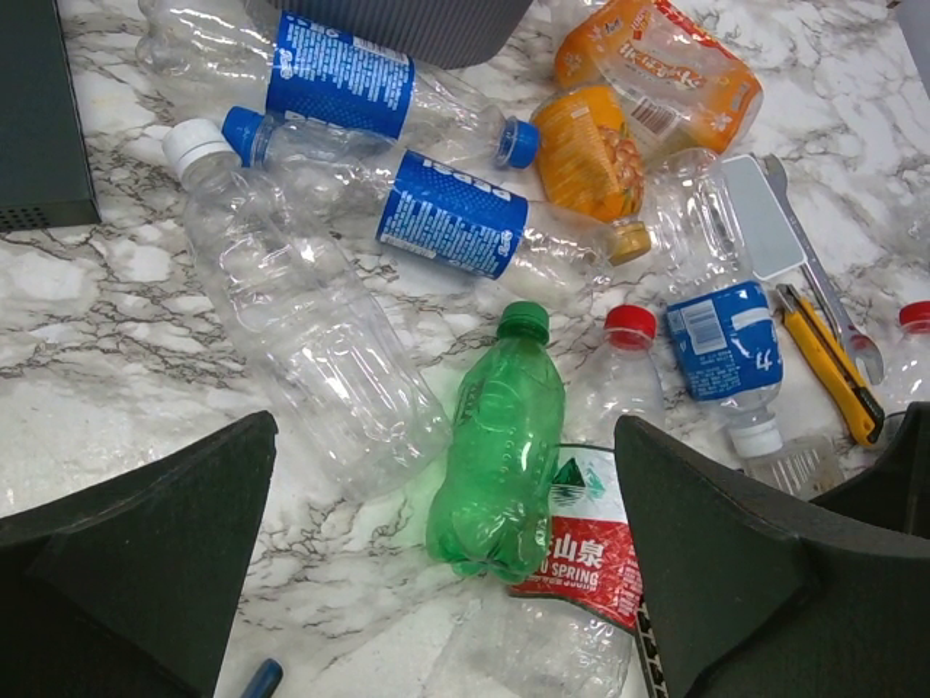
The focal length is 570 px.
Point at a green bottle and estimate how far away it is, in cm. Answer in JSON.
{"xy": [488, 524], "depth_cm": 26.0}
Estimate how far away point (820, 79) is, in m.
0.590
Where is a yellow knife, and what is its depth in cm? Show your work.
Position in the image: (863, 415)
Opposite edges: (782, 284), (877, 439)
Size in the image = sqrt((877 - 782)^2 + (439 - 284)^2) = 182 px
Actual size ≈ 14.3 cm
Depth = focal length * actual size / size in the image = 570 * 14.3 / 182 = 44.8 cm
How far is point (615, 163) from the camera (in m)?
0.363
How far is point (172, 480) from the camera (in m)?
0.098
